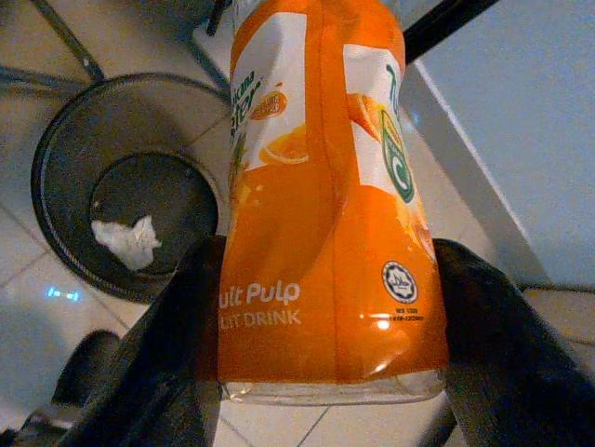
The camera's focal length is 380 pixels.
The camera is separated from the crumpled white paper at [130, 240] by 57.3 centimeters.
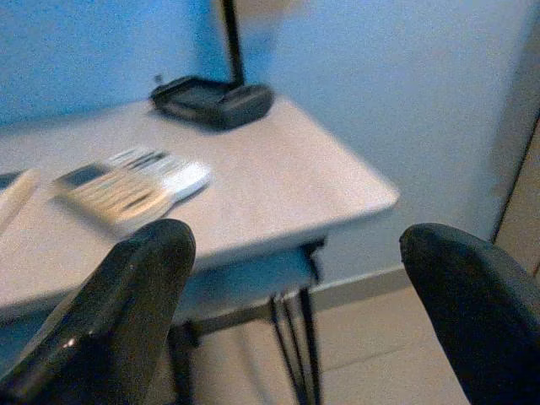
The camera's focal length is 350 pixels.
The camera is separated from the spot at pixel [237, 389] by 79.7 centimeters.
